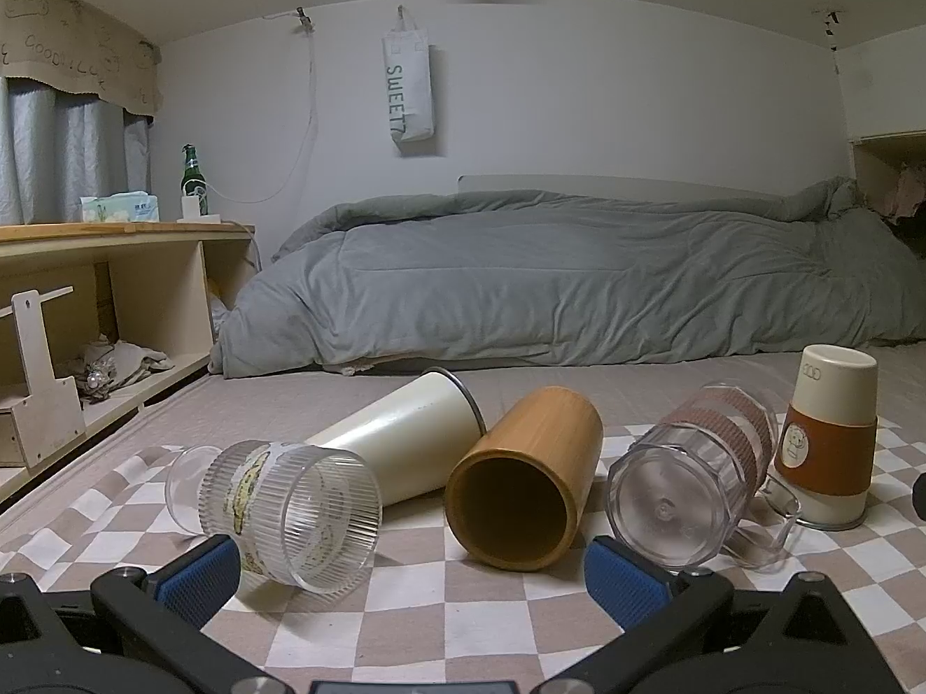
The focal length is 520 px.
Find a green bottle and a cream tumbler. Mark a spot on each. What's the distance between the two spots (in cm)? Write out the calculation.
Green bottle: pixel (193, 171), depth: about 124.3 cm
Cream tumbler: pixel (398, 431), depth: about 32.8 cm
Gap in the image plane: about 92.2 cm
Depth gap = 124.3 - 32.8 = 91.5 cm
Straight-line distance = sqrt(gap in the image plane^2 + depth gap^2) = sqrt(92.2^2 + 91.5^2) = 129.9 cm
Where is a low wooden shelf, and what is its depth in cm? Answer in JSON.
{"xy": [159, 309], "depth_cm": 107.0}
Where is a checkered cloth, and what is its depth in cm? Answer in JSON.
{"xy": [414, 614], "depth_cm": 24.2}
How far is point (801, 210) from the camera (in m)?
1.18
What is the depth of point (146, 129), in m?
1.23
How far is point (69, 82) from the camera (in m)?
0.82
